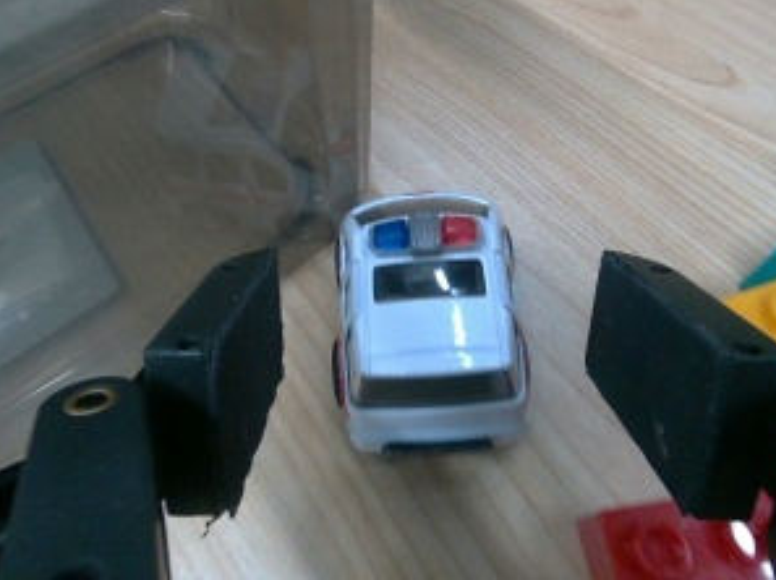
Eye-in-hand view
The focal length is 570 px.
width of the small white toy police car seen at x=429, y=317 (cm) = 2.8
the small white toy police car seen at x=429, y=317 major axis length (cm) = 4.6
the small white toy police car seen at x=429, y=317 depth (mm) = 92
